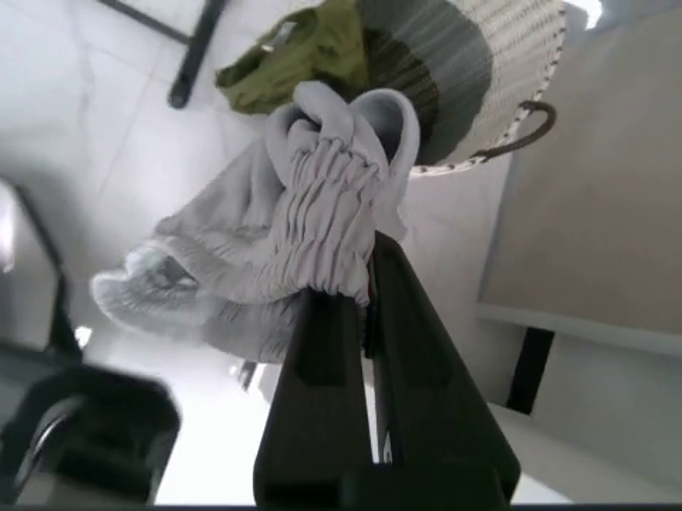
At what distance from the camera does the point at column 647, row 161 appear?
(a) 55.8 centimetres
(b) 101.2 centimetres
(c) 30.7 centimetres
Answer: (b) 101.2 centimetres
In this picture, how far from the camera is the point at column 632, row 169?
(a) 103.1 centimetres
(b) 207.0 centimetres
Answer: (a) 103.1 centimetres
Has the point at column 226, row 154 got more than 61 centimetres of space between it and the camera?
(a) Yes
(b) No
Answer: (a) Yes
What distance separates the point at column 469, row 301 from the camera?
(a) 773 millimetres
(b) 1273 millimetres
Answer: (b) 1273 millimetres
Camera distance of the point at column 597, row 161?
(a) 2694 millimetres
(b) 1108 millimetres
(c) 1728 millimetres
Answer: (b) 1108 millimetres
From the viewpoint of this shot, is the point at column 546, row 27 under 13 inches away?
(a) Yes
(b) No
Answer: (b) No
